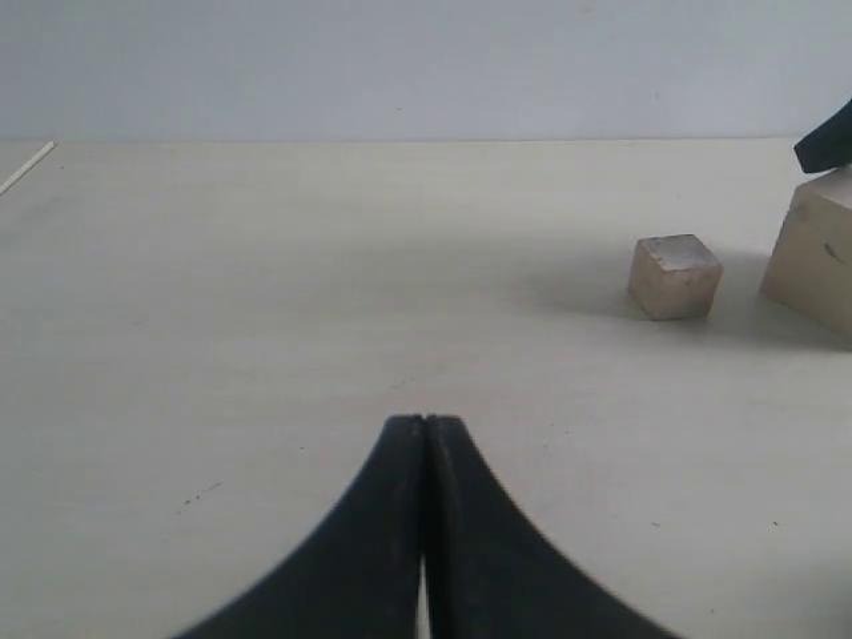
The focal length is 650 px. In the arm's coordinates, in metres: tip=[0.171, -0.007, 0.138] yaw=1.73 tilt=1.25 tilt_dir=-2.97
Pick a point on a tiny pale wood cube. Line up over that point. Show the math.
Tiny pale wood cube: at (675, 273)
Where the gripper would land: below the image
Offset right in the image ≈ 0.150 m
Offset up in the image ≈ 0.251 m
Image right, in the arm's axes = (cos(yaw), sin(yaw)) = (cos(1.73), sin(1.73)) = (-0.159, 0.987)
Image up, in the arm's axes = (-sin(yaw), cos(yaw)) = (-0.987, -0.159)
Move = offset right * image right + offset up * image up = 0.150 * (-0.159, 0.987) + 0.251 * (-0.987, -0.159) = (-0.272, 0.108) m
Goal = tip + move = (0.171, -0.007) + (-0.272, 0.108) = (-0.101, 0.101) m
Length of the move = sqrt((-0.272)^2 + 0.108^2) = 0.293 m
Already lined up (within 0.02 m)? 0.293 >= 0.02, so no
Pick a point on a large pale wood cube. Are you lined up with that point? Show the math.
Large pale wood cube: at (808, 272)
Where the gripper would land: below the image
Offset right in the image ≈ 0.236 m
Offset up in the image ≈ 0.261 m
Image right, in the arm's axes = (cos(yaw), sin(yaw)) = (cos(1.73), sin(1.73)) = (-0.159, 0.987)
Image up, in the arm's axes = (-sin(yaw), cos(yaw)) = (-0.987, -0.159)
Move = offset right * image right + offset up * image up = 0.236 * (-0.159, 0.987) + 0.261 * (-0.987, -0.159) = (-0.295, 0.191) m
Goal = tip + move = (0.171, -0.007) + (-0.295, 0.191) = (-0.124, 0.184) m
Length of the move = sqrt((-0.295)^2 + 0.191^2) = 0.351 m
Lined up (within 0.02 m)? 0.351 >= 0.02, so no
